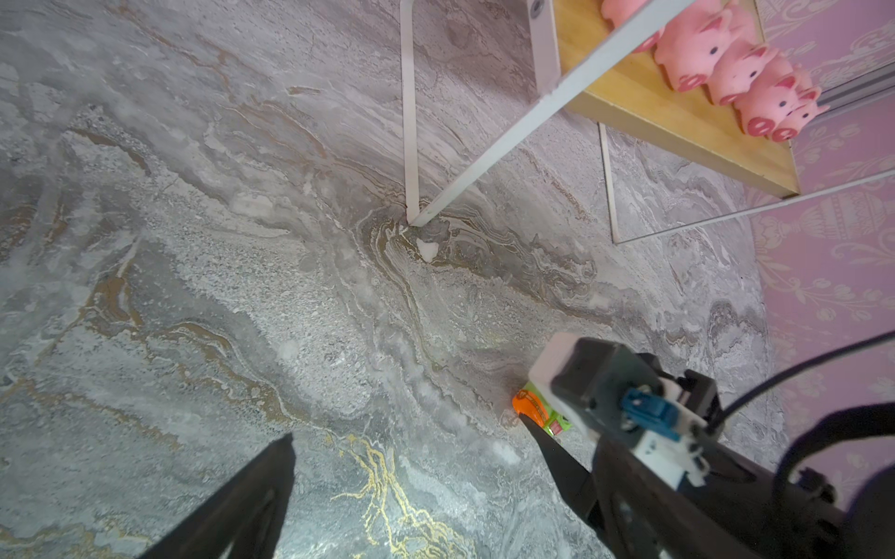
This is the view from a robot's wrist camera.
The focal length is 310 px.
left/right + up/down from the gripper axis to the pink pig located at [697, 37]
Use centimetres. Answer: It's 12.2 centimetres right and 11.5 centimetres up in the gripper's frame.
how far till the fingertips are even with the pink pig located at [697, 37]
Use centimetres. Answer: Looks like 11.9 centimetres.
